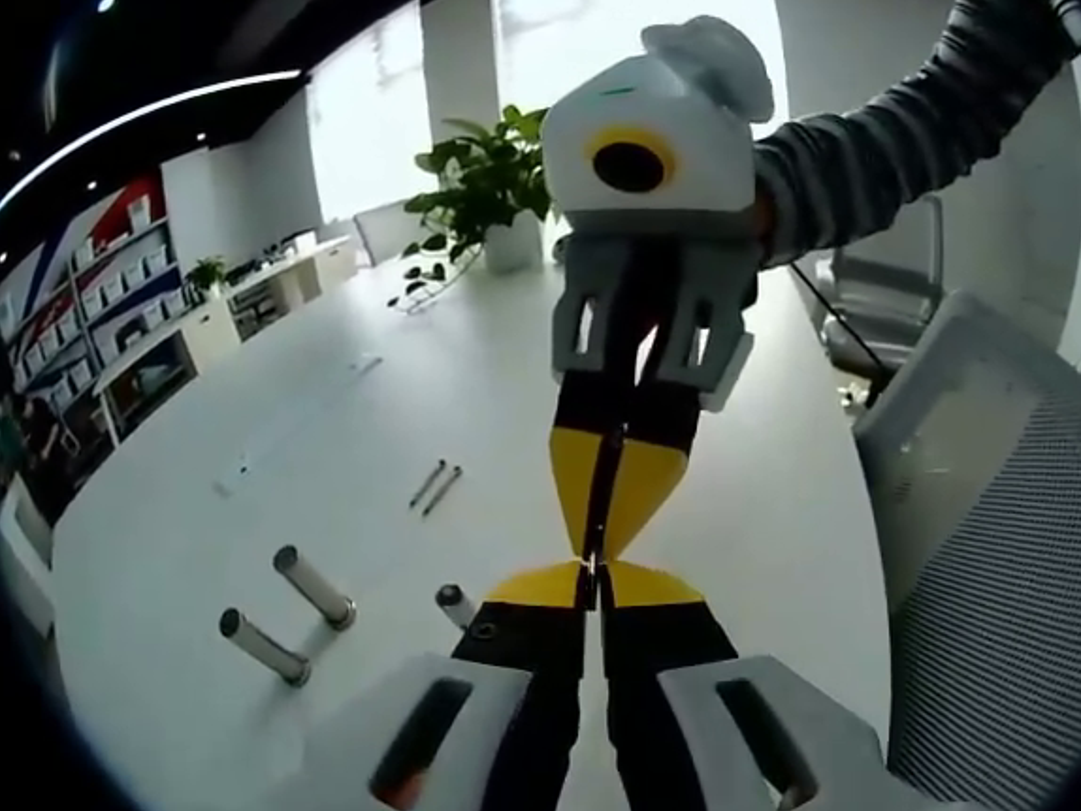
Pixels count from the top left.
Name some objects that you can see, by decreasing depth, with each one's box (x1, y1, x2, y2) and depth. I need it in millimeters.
green potted plant: [403, 105, 552, 295]; 694 mm
metal cylinder: [273, 546, 356, 630]; 183 mm
metal cylinder: [435, 583, 476, 632]; 147 mm

